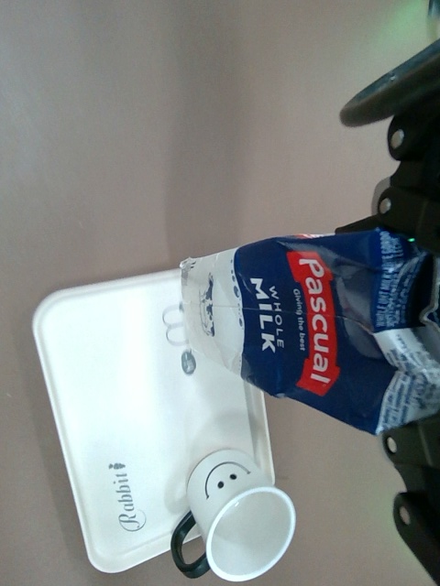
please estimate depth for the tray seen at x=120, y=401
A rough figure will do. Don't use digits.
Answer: thirty-six centimetres
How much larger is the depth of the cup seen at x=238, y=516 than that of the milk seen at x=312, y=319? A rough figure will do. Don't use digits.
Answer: twenty-seven centimetres
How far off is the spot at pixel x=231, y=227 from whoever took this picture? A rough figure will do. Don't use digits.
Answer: forty centimetres
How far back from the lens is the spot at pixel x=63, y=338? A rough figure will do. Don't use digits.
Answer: thirty-four centimetres
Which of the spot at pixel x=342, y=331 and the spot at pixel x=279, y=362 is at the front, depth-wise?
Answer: the spot at pixel x=342, y=331
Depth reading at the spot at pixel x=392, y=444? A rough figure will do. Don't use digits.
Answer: eleven centimetres
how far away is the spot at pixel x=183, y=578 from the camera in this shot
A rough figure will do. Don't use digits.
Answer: forty-one centimetres
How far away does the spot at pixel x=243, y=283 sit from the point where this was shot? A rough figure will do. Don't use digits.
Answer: fifteen centimetres
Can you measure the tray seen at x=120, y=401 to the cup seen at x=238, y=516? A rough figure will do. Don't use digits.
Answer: eighteen centimetres
